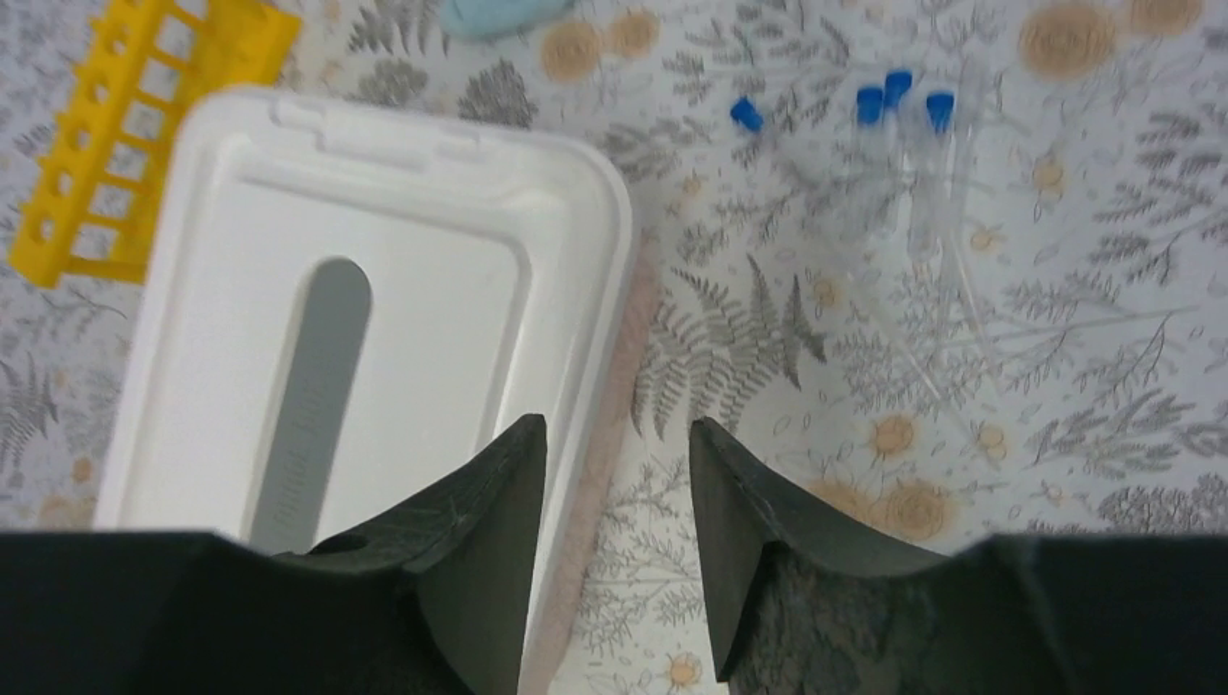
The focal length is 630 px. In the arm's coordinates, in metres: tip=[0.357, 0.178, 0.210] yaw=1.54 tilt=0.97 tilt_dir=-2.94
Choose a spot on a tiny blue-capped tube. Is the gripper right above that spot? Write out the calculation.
Tiny blue-capped tube: pixel (743, 115)
Going straight down, the gripper lands at: (741, 407)
Error right in the picture ≈ 0.006 m
Error up in the picture ≈ 0.158 m
Picture right, in the arm's axes = (cos(yaw), sin(yaw)) = (cos(1.54), sin(1.54)) = (0.031, 1.000)
Picture up, in the arm's axes = (-sin(yaw), cos(yaw)) = (-1.000, 0.031)
Move = error right × picture right + error up × picture up = 0.006 × (0.031, 1.000) + 0.158 × (-1.000, 0.031) = (-0.158, 0.011) m
New position = tip + move = (0.357, 0.178) + (-0.158, 0.011) = (0.199, 0.189) m
Distance to move = √((-0.158)² + 0.011²) = 0.158 m
Lined up (within 0.02 m)? 0.158 ≥ 0.02, so no
